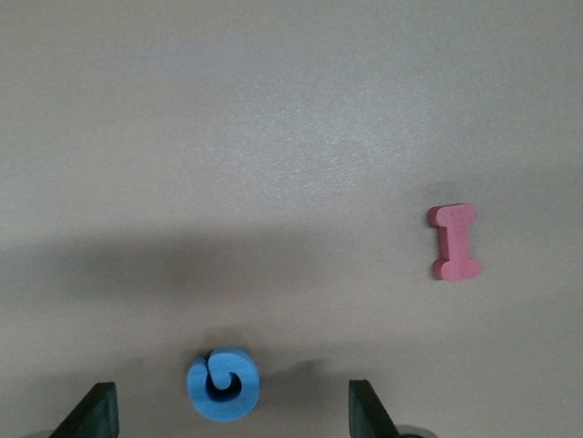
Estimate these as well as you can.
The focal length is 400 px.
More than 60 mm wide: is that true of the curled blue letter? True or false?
False
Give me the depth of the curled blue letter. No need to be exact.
169 mm
